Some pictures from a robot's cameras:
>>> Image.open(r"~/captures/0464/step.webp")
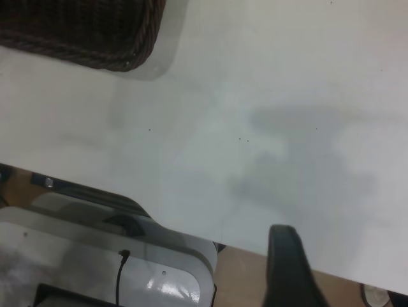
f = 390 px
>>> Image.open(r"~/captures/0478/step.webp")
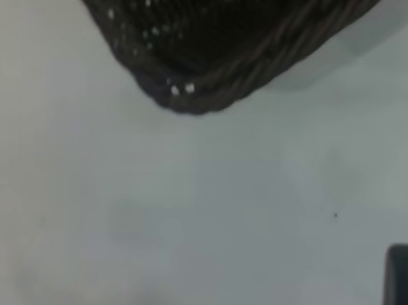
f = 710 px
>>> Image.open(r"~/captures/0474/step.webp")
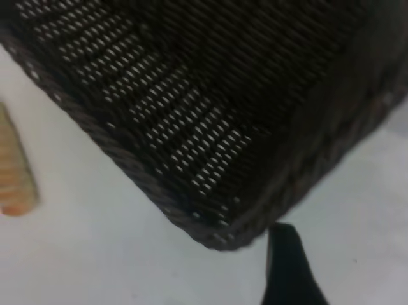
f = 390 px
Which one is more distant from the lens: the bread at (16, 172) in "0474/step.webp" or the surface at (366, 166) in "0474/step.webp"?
bread at (16, 172) in "0474/step.webp"

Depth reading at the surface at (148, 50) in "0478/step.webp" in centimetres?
28.9

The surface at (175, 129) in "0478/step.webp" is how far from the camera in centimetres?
40.3

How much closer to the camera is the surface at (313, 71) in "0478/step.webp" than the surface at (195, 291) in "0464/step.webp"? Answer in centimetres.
45.8

